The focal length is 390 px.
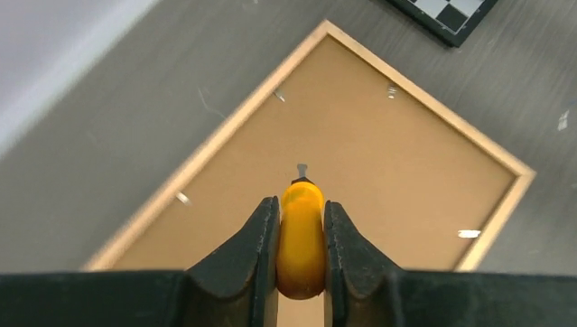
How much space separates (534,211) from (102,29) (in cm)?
61.0

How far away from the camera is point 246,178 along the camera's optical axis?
1.558 ft

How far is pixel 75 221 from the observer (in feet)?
1.537

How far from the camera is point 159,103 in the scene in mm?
508

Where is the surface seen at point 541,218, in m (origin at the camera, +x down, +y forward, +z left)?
(0.068, 0.472, -0.316)

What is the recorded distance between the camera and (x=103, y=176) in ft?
1.583

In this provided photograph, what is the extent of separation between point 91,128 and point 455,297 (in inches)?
21.14

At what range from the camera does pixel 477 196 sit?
18.52 inches

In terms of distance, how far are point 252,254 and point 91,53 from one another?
530 millimetres

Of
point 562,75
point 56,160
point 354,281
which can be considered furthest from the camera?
point 562,75

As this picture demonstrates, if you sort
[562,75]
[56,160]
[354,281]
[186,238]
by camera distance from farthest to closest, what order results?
[562,75] > [56,160] > [186,238] > [354,281]

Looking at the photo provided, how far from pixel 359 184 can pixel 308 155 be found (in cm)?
7.2

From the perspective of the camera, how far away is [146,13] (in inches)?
21.37

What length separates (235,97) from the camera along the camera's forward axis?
0.511 m

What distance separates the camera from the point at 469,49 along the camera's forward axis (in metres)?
0.532

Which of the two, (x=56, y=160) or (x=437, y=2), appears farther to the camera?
(x=437, y=2)

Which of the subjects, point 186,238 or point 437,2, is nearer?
point 186,238

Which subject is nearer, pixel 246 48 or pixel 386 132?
pixel 386 132

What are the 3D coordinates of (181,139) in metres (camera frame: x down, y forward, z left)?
(-0.030, 0.495, 0.133)

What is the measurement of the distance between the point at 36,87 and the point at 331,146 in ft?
1.251

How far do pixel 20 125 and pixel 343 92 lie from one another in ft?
1.346

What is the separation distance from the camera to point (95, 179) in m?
0.482

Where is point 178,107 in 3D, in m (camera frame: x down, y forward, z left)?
(-0.073, 0.507, 0.141)
